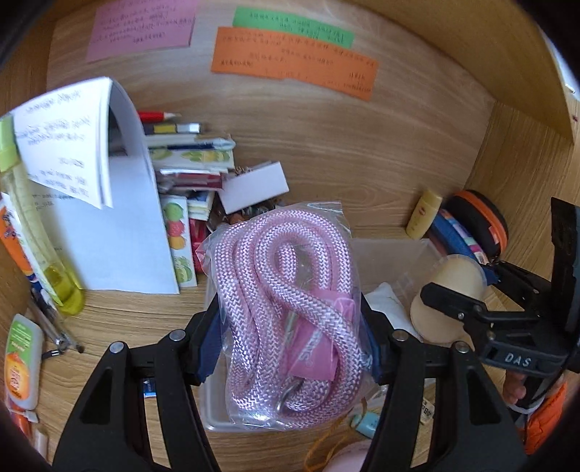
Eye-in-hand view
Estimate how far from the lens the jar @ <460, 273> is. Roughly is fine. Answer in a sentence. The camera is separated from the jar @ <460, 273> by 0.14 m.
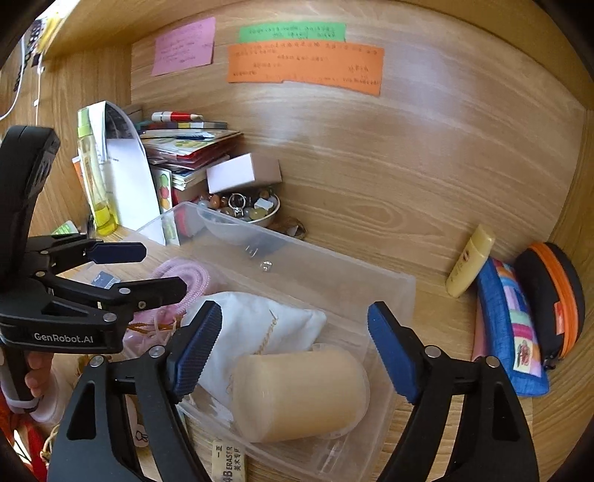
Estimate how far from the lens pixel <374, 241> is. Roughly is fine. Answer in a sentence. The camera is separated from pixel <374, 241> by 0.31 m.
